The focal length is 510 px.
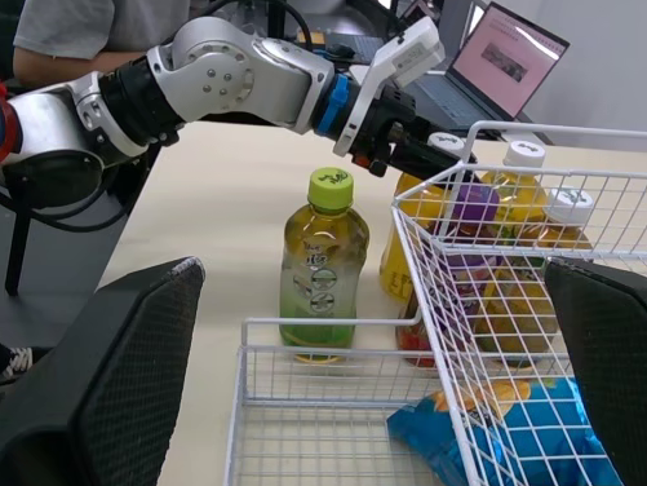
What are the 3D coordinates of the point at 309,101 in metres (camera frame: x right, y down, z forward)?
(-0.011, -0.107, 0.378)

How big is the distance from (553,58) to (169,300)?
48.68 inches

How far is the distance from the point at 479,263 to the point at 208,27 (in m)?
0.252

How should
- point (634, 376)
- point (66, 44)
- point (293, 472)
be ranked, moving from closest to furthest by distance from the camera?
point (634, 376) → point (293, 472) → point (66, 44)

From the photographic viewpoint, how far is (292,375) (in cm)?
40.8

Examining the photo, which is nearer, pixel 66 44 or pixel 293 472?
pixel 293 472

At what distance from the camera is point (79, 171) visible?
1.208 ft

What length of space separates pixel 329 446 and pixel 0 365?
1.036 metres

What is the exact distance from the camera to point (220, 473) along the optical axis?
0.346 metres

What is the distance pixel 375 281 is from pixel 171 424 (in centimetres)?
41.4

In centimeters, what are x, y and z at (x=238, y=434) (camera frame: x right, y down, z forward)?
(-6.1, 13.7, 36.7)

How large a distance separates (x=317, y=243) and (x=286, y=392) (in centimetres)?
12.2

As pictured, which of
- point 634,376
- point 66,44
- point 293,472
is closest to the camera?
point 634,376

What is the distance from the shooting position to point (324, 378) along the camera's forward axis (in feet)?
1.334

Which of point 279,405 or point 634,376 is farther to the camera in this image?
point 279,405

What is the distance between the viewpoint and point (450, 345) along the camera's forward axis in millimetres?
213

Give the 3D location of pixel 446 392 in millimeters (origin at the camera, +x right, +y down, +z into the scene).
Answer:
(44, 53, 179)

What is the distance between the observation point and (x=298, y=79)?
372mm

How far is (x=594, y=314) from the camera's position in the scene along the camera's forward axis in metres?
0.085

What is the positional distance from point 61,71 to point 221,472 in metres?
0.797

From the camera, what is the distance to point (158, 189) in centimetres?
59.6

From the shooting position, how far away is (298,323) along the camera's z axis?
357 mm
